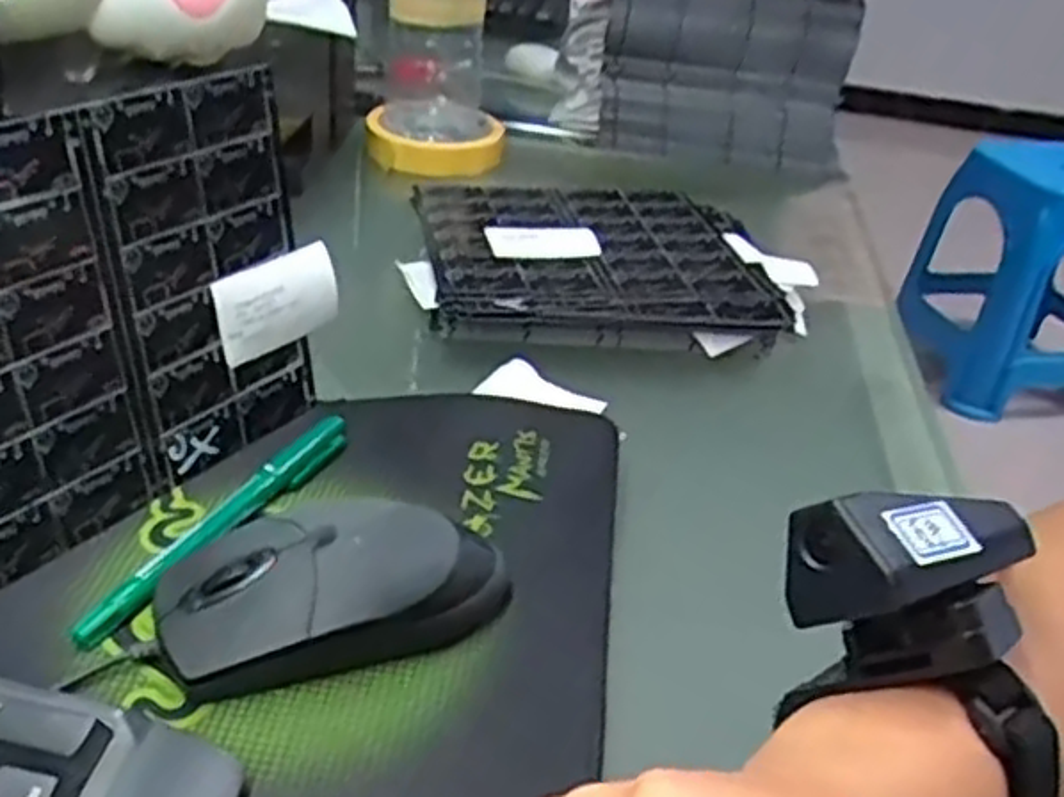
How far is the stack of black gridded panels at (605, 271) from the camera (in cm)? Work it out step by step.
Edges: (396, 265), (801, 296)
True size ≈ 21.9 cm
Apparent size = √((801 − 396)² + (296 − 265)²) = 406 px
Focal length ≈ 1060 px
Distance from the camera = focal length × true size ÷ apparent size = 1060 × 21.9 ÷ 406 = 57.2 cm
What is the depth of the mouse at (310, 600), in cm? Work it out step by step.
Edges: (155, 632), (500, 550)
True size ≈ 11.1 cm
Apparent size = √((500 − 155)² + (632 − 550)²) = 355 px
Distance from the camera = focal length × true size ÷ apparent size = 1060 × 11.1 ÷ 355 = 33.1 cm
